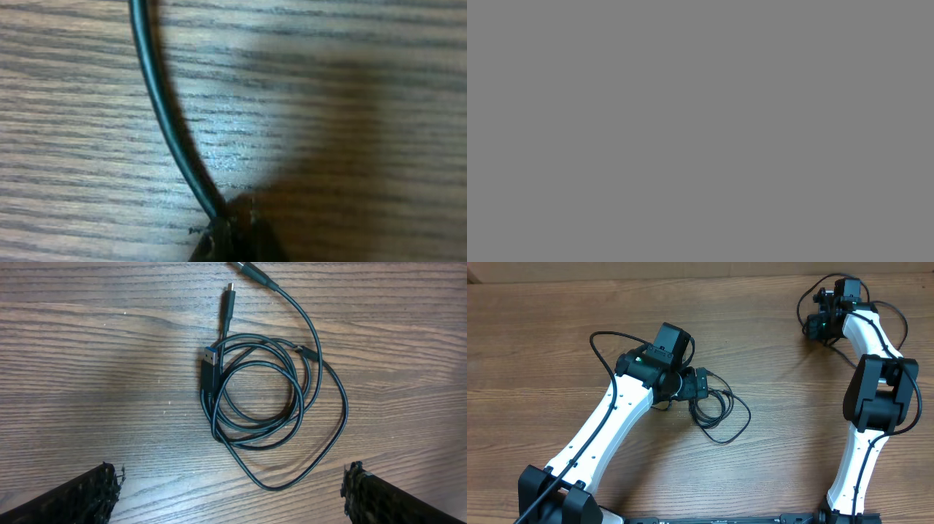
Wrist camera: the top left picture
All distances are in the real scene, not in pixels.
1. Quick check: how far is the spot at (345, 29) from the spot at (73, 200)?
I'd say 9.0 centimeters.
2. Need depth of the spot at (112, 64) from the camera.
Somewhere near 10.6 centimeters.
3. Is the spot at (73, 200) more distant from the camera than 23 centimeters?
no
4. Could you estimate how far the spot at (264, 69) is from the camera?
The depth is 10.0 centimeters.
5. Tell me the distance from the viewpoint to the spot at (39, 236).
I'd estimate 11.5 centimeters.
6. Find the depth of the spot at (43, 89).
I'd say 11.0 centimeters.
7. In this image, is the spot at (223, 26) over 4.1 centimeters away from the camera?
yes
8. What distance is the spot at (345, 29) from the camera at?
Roughly 9.6 centimeters.
